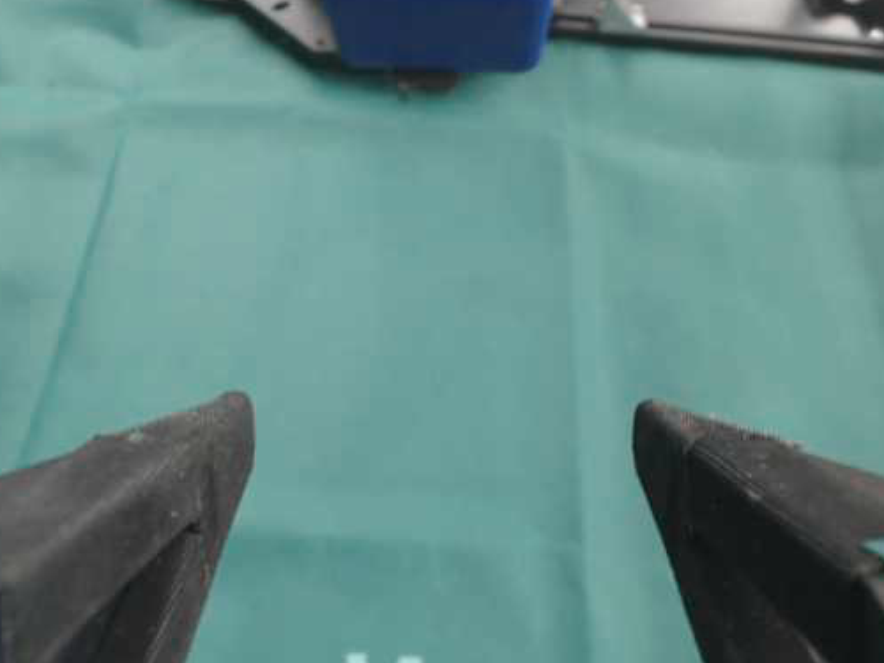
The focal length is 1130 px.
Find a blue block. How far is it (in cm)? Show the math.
Pixel: (405, 13)
Endpoints: (329, 15), (550, 15)
Size in the image = 550 - 329 = 221 px
True size ≈ 11.4 cm
Distance = focal length · true size / size in the image = 1130 · 11.4 / 221 = 58.3 cm
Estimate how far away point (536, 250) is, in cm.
57.0
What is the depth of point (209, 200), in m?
0.57
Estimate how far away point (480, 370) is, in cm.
52.1
